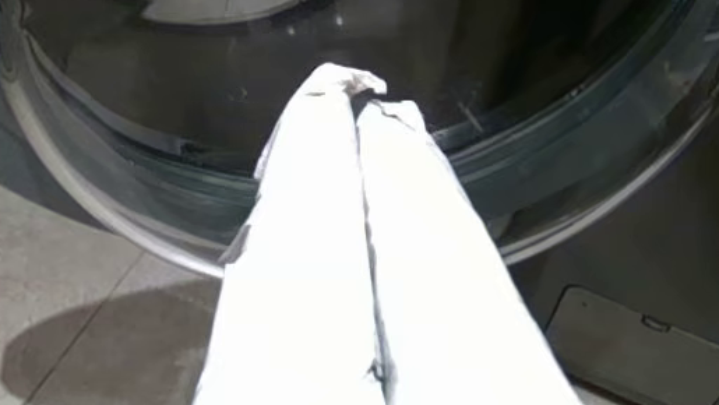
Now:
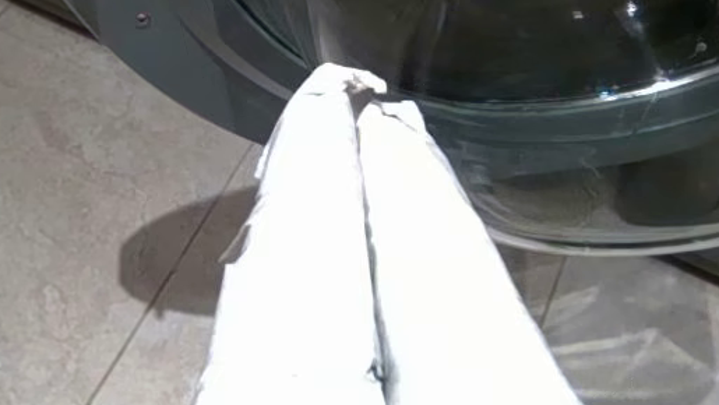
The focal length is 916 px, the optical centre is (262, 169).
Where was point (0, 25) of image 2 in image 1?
out of view
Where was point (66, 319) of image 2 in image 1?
out of view
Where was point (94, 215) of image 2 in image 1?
out of view
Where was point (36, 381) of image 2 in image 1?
out of view
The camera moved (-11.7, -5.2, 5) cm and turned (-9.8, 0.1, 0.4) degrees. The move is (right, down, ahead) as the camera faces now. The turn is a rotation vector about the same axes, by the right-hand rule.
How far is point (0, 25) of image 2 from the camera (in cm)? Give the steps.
Match in image 1: out of view, so can't triangulate
Depth by eye: about 98.4 cm
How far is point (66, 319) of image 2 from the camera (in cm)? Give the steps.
Match in image 1: out of view, so can't triangulate
Depth by eye: about 80.4 cm
